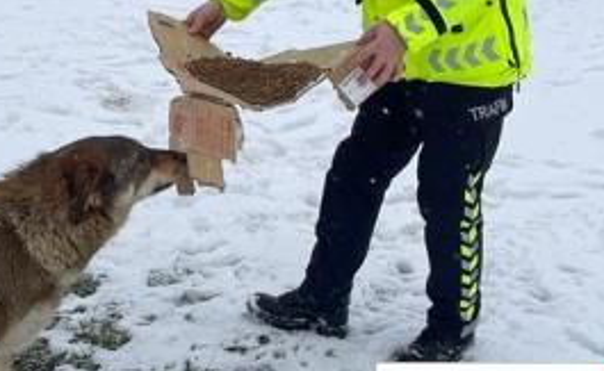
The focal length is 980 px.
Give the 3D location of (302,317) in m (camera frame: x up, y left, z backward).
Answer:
(-0.64, 0.01, -4.91)

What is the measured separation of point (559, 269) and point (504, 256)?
11.8 inches

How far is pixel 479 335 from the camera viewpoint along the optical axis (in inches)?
196

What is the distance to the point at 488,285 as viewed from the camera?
218 inches

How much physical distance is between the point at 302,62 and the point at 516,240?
2758mm

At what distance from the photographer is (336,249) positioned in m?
4.80

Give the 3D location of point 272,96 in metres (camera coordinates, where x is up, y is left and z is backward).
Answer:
(0.34, 0.11, -3.74)

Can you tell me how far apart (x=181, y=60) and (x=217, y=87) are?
0.35 m

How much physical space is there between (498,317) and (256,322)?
1.19 metres

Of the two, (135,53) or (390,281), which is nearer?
(390,281)

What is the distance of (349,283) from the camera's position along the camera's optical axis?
16.0 ft

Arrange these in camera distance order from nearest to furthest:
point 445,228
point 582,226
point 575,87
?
point 445,228
point 582,226
point 575,87

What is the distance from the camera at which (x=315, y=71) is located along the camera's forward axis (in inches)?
148

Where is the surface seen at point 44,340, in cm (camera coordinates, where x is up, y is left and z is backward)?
(-75, 124, -469)

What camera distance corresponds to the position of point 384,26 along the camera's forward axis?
349 cm

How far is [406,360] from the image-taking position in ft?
15.2

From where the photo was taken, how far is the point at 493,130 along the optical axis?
4248 mm

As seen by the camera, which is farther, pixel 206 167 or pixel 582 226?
pixel 582 226

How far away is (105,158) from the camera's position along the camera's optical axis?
3631 mm

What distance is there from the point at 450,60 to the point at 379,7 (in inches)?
17.5

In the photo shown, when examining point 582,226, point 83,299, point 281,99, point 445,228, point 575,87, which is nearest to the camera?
point 281,99

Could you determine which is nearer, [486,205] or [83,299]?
[83,299]

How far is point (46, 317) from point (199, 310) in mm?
1501
